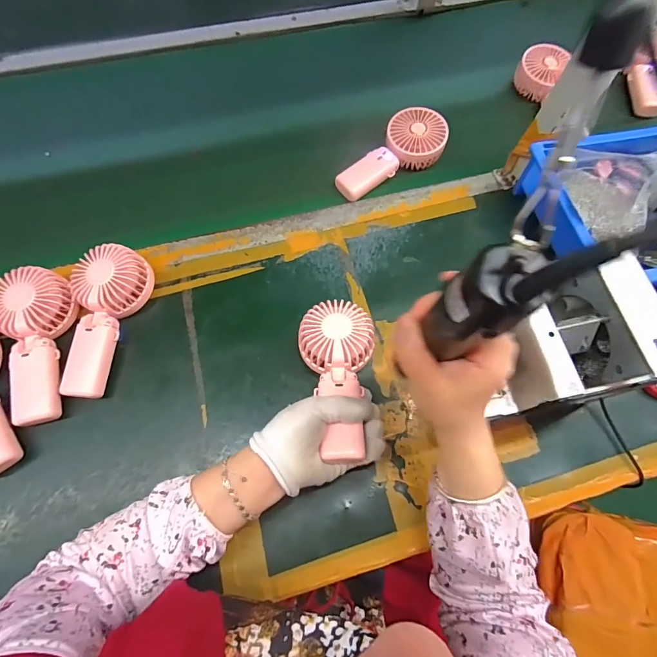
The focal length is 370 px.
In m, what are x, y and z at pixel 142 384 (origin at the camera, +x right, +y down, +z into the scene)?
(-0.220, 0.066, 0.442)

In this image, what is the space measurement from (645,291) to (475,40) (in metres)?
0.59

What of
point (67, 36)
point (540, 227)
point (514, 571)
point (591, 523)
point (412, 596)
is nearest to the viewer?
point (514, 571)

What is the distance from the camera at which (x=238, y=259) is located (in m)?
0.51

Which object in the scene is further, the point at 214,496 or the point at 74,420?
the point at 74,420

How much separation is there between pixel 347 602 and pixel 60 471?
341mm

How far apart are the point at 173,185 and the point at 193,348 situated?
286 mm

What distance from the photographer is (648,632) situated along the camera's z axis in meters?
0.50

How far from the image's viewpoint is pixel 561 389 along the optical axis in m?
0.30

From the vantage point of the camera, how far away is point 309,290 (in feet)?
1.61

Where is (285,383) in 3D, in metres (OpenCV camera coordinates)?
(-0.050, 0.064, 0.438)

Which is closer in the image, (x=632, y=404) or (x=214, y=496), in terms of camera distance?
(x=214, y=496)

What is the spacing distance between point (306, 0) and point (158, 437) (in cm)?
80.9

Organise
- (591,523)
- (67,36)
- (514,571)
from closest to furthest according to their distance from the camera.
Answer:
(514,571) < (591,523) < (67,36)

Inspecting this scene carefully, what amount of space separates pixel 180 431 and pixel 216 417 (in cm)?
4.2

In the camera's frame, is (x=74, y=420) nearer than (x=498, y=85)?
Yes

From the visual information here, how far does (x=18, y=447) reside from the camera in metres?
0.40

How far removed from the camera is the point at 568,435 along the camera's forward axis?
0.43 m

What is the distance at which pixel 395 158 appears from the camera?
54.4 centimetres

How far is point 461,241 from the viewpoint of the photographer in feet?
1.68

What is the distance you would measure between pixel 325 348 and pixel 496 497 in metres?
0.21

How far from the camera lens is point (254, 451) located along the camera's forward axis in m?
0.34

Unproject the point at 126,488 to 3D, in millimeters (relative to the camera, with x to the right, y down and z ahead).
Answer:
(-215, 171, 399)
